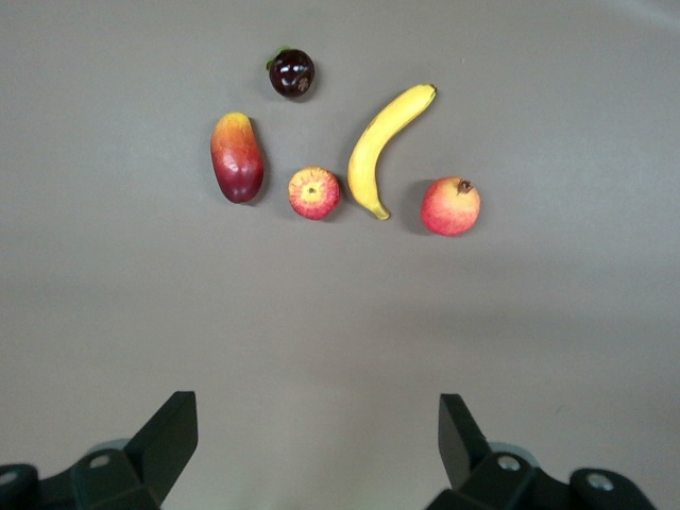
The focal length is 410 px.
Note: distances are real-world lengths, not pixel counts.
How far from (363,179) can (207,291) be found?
0.29 metres

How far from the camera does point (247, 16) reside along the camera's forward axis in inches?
22.34

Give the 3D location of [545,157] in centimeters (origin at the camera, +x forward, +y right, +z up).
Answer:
(58.2, 28.7, 14.5)

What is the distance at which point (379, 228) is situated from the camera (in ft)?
1.98

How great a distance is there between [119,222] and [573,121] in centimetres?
67.4

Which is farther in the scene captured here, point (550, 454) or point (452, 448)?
point (550, 454)

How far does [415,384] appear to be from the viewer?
63.7cm

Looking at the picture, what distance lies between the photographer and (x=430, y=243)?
0.60 m

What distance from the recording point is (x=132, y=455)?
0.374ft

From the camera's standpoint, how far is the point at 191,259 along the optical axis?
0.62 m

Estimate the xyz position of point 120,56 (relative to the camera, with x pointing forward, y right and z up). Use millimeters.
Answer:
(580, -317, 288)

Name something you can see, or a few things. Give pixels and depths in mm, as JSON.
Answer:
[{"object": "yellow banana", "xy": [377, 147], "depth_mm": 553}, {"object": "mango", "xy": [238, 157], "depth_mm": 541}, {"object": "small streaked apple", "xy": [315, 192], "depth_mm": 537}, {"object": "dark round fruit", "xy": [290, 73], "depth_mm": 529}, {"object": "red-orange crowned fruit", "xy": [451, 206], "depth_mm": 523}]

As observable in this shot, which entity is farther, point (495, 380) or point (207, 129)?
point (495, 380)

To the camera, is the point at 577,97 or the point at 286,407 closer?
the point at 577,97

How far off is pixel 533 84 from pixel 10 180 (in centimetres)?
77.4

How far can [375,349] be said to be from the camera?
0.63 m

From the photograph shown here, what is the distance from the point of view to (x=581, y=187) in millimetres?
585

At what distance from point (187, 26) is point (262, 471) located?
0.69 metres
